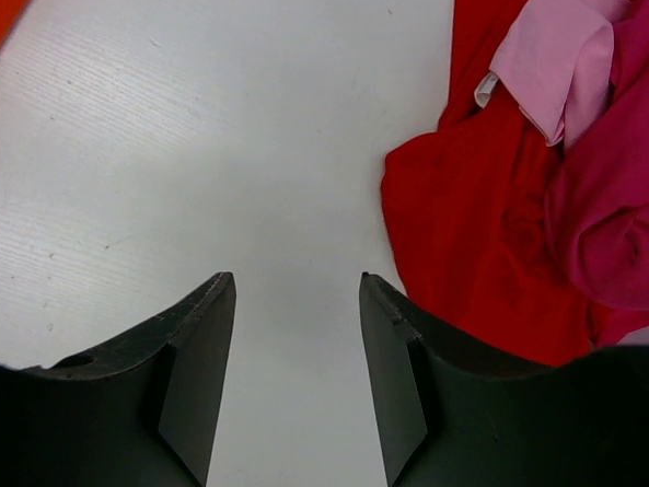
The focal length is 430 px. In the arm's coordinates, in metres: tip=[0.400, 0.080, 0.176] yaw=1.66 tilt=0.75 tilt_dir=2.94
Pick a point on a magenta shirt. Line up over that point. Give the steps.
Magenta shirt: at (605, 203)
Going straight down, the gripper lands at: (237, 219)
Offset right in the picture ≈ 0.235 m
Offset up in the picture ≈ 0.012 m
Picture right, in the arm's axes = (cos(yaw), sin(yaw)) = (cos(1.66), sin(1.66)) = (-0.089, 0.996)
Picture up, in the arm's axes = (-sin(yaw), cos(yaw)) = (-0.996, -0.089)
Move = offset right * picture right + offset up * picture up = 0.235 * (-0.089, 0.996) + 0.012 * (-0.996, -0.089) = (-0.033, 0.233) m
Target = tip + move = (0.400, 0.080) + (-0.033, 0.233) = (0.367, 0.313) m
Length of the move = sqrt((-0.033)^2 + 0.233^2) = 0.235 m
Already lined up (within 0.02 m)? 0.235 >= 0.02, so no
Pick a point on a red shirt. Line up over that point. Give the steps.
Red shirt: at (463, 213)
Going straight down, the gripper lands at: (237, 219)
Offset right in the picture ≈ 0.156 m
Offset up in the picture ≈ 0.003 m
Picture right, in the arm's axes = (cos(yaw), sin(yaw)) = (cos(1.66), sin(1.66)) = (-0.089, 0.996)
Picture up, in the arm's axes = (-sin(yaw), cos(yaw)) = (-0.996, -0.089)
Move = offset right * picture right + offset up * picture up = 0.156 * (-0.089, 0.996) + 0.003 * (-0.996, -0.089) = (-0.017, 0.155) m
Target = tip + move = (0.400, 0.080) + (-0.017, 0.155) = (0.383, 0.235) m
Length of the move = sqrt((-0.017)^2 + 0.155^2) = 0.156 m
Already lined up (within 0.02 m)? 0.156 >= 0.02, so no
